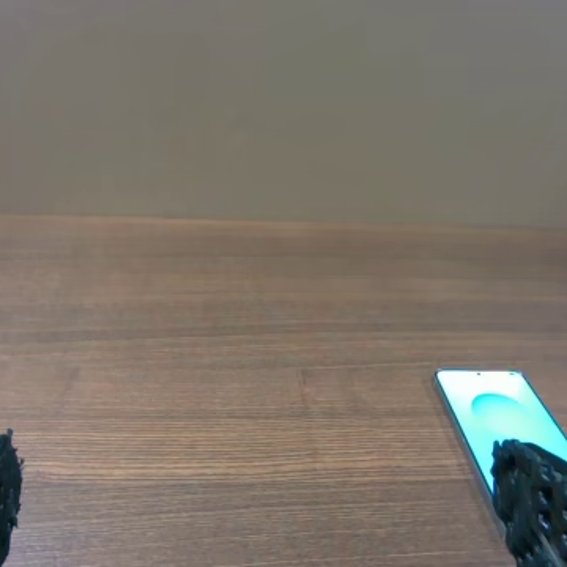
Query: Along the viewing direction, how far away is the phone? Use centimeters. Return JSON.
Result: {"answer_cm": 35.5}
Query: side-to-side offset of the phone from fingertips
Use centimeters. Return JSON. Use signs: + is right.
Result: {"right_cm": 16.1}
